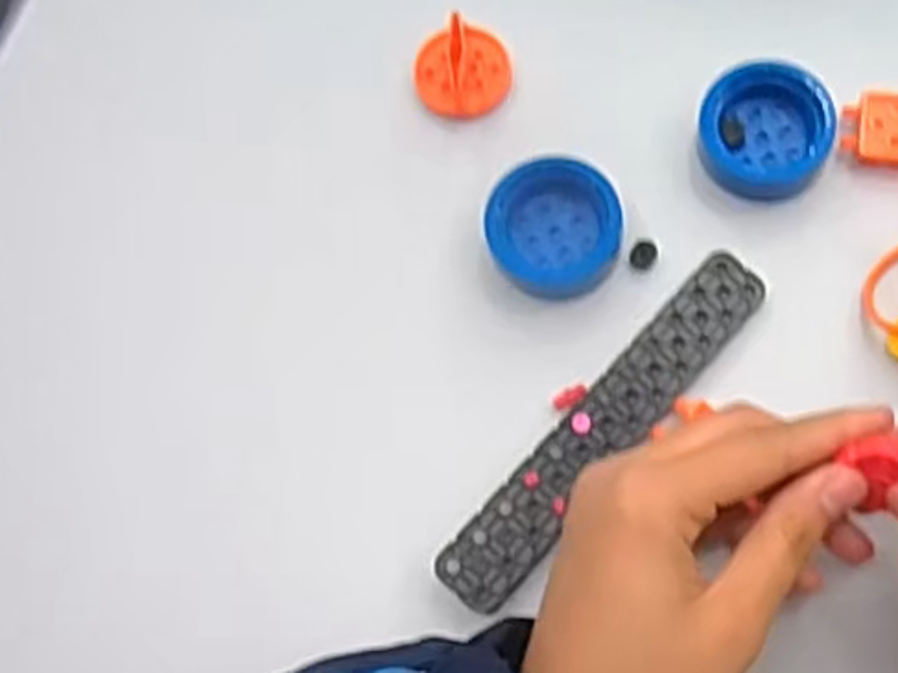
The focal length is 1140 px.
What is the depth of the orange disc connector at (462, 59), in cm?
43.5
